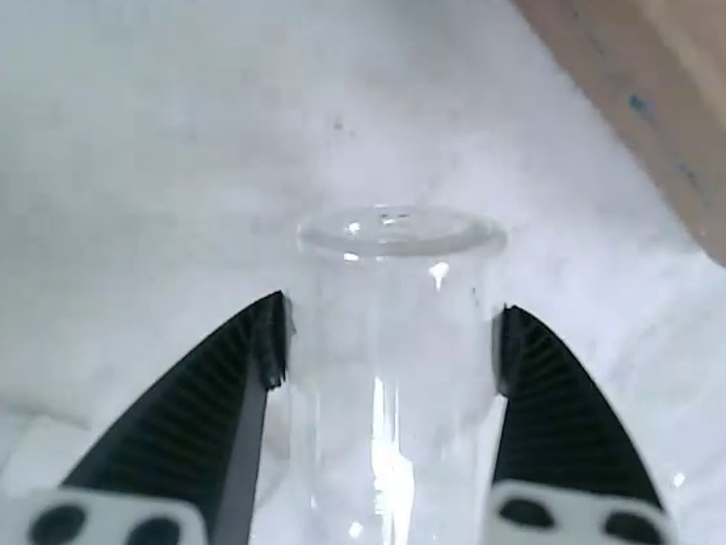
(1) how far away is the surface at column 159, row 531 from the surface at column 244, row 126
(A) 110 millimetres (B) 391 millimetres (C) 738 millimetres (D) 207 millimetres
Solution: A
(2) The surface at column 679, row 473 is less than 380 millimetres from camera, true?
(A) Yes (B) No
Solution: A
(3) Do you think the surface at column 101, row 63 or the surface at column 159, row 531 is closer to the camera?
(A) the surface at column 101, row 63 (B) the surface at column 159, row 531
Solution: B
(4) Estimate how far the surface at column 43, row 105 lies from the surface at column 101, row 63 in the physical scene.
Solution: 19 millimetres
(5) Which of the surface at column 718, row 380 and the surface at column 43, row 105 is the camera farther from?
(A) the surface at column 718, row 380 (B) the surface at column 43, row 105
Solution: A
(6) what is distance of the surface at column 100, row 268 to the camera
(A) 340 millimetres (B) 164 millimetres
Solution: B
